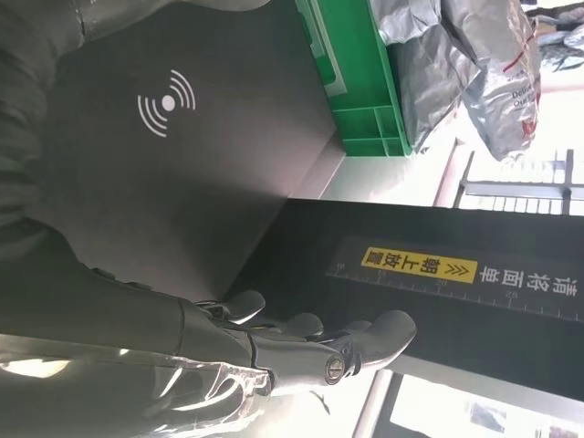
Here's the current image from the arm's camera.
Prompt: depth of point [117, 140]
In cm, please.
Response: 26.6 cm

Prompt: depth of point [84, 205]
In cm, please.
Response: 25.1 cm

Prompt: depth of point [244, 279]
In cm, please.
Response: 36.3 cm

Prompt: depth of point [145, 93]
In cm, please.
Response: 28.2 cm

